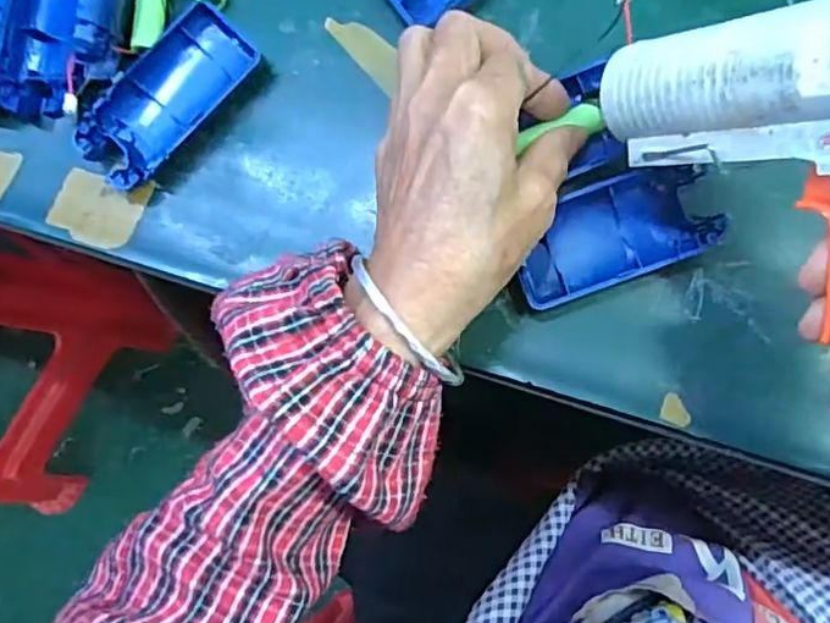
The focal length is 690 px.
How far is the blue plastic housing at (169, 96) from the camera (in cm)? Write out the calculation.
Edges: (226, 20), (90, 161)
True size ≈ 9.5 cm
Size in the image = √((226 − 90)² + (161 − 20)²) = 196 px
Depth = focal length × true size ÷ size in the image = 690 × 9.5 ÷ 196 = 33.4 cm
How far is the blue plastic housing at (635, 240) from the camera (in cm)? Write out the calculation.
Edges: (520, 289), (723, 215)
True size ≈ 9.9 cm
Size in the image = √((723 − 520)² + (289 − 215)²) = 216 px
Depth = focal length × true size ÷ size in the image = 690 × 9.9 ÷ 216 = 31.6 cm
